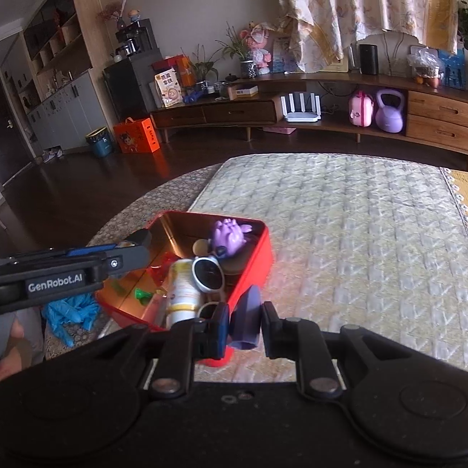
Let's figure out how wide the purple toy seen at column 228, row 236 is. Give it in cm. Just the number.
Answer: 4.1
